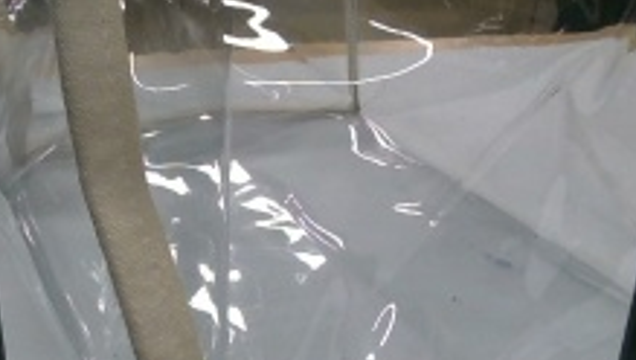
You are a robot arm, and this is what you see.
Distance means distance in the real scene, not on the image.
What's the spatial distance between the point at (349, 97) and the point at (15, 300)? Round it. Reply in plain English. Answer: It comes to 26 cm.
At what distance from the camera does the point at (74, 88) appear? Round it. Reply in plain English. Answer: I'd say 9 cm.
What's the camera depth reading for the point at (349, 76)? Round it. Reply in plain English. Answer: It's 45 cm away.
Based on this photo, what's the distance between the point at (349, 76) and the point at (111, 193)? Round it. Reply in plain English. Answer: Looks like 37 cm.
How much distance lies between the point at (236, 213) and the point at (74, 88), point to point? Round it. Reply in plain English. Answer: Best guess: 18 cm.
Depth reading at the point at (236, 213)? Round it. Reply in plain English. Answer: 27 cm or so.
